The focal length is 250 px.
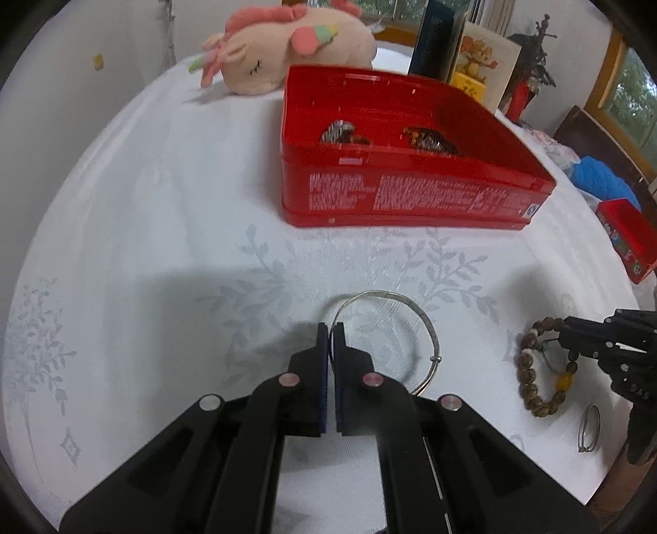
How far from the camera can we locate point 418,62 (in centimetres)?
28.7

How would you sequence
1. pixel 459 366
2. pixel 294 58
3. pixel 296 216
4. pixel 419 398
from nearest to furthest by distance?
pixel 419 398, pixel 459 366, pixel 296 216, pixel 294 58

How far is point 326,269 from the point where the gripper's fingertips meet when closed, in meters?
0.05

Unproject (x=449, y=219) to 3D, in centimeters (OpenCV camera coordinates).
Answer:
(9.7, -4.1, 18.5)

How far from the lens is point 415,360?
13.5 centimetres

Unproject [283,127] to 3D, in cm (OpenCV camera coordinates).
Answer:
(-2.8, -8.7, 13.4)

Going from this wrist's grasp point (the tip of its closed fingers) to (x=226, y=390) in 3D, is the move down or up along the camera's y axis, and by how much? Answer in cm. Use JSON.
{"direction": "down", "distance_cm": 3.1}

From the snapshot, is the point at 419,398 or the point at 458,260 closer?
the point at 419,398

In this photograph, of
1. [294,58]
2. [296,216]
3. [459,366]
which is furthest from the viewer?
[294,58]

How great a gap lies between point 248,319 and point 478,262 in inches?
6.89

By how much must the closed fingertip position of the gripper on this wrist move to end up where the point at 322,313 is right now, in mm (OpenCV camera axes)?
(-4, -10, 17)

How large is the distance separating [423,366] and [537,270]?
0.529ft

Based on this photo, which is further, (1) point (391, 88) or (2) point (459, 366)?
(1) point (391, 88)

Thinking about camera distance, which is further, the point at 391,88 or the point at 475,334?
the point at 391,88

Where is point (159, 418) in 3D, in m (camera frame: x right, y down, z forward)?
(-0.099, 0.086, 0.103)

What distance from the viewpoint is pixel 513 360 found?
13.6 centimetres

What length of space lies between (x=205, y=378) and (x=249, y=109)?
0.33 meters

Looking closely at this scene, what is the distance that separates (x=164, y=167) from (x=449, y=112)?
38.9 cm

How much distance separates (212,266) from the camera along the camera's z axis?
6.20 inches

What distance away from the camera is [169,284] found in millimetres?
148

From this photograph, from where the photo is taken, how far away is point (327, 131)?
0.773 ft

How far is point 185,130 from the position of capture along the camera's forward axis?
0.26 meters

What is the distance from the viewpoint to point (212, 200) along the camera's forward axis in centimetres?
18.9

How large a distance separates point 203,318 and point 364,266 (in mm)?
109

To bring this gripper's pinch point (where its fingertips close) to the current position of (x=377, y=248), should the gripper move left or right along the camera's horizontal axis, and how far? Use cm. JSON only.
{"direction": "right", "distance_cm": 3.4}

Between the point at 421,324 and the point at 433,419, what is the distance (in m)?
0.09

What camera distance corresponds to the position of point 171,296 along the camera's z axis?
0.14 metres
